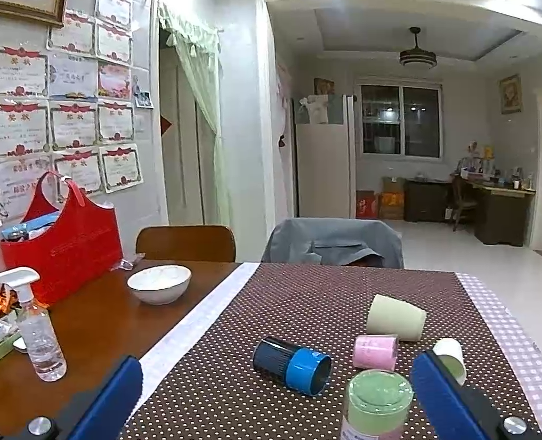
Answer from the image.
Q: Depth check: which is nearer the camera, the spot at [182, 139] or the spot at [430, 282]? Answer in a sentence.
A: The spot at [430, 282] sits closer.
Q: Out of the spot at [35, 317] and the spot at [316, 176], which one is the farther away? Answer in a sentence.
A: The spot at [316, 176] is more distant.
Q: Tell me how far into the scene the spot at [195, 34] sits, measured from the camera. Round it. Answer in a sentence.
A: That's 199 cm.
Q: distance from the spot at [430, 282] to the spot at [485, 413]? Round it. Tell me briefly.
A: ~85 cm
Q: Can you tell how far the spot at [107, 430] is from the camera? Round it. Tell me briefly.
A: Depth: 7 cm.
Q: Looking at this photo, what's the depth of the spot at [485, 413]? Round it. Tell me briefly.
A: About 6 cm.
